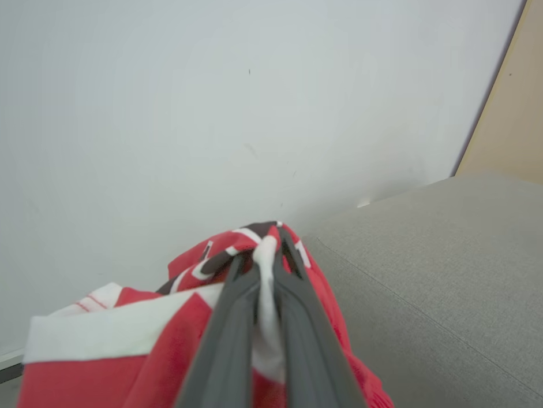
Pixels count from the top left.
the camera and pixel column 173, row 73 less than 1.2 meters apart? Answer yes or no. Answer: Yes.
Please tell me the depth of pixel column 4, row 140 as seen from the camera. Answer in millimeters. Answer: Approximately 388 millimeters.
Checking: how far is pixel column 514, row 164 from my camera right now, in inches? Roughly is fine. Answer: Approximately 51 inches.
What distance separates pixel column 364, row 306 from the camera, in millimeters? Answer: Approximately 466 millimeters.
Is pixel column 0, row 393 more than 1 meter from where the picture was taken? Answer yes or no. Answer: No.
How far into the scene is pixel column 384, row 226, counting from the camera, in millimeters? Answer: Approximately 577 millimeters.
